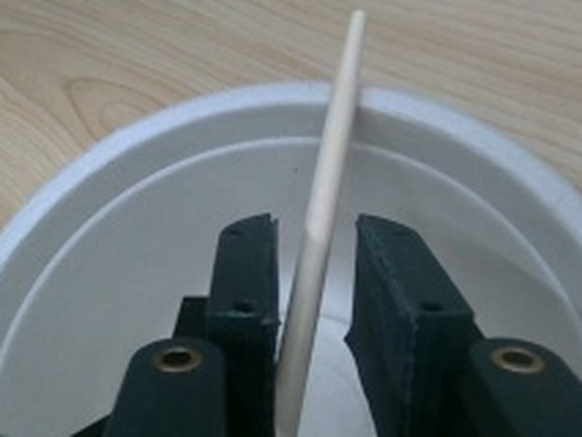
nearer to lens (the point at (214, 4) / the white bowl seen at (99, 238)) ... The white bowl seen at (99, 238)
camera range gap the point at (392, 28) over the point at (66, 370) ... 2.2 inches
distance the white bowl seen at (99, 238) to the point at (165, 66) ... 3.3 inches
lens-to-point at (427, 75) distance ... 7.1 inches
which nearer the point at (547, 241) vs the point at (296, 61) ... The point at (547, 241)
